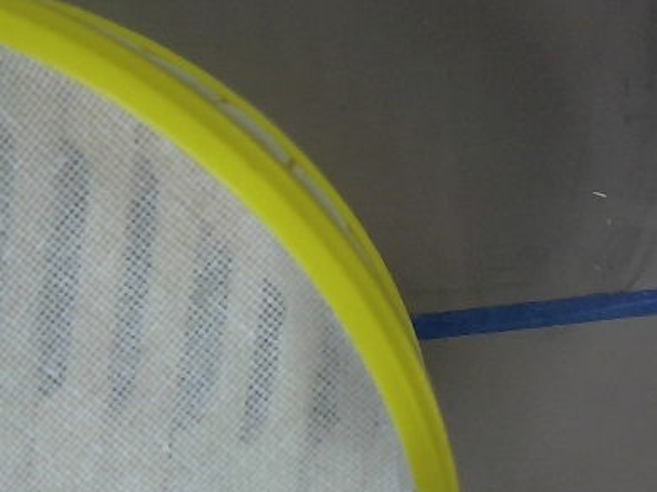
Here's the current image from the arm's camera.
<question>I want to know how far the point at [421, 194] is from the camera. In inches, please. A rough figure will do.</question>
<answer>Close to 11 in.</answer>
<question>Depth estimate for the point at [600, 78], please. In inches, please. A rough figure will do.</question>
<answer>Its depth is about 10 in.</answer>
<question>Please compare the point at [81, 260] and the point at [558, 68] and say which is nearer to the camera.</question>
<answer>The point at [81, 260].</answer>
